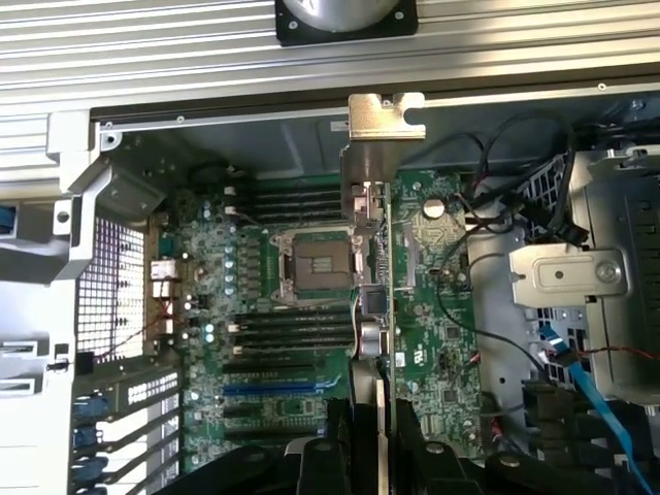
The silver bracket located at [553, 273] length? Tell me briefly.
Around 0.083 metres long.
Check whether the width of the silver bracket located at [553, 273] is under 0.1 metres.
Yes.
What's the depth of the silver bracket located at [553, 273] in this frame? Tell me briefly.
0.306 metres from the camera.
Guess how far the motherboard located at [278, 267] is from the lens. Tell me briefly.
0.404 metres or so.
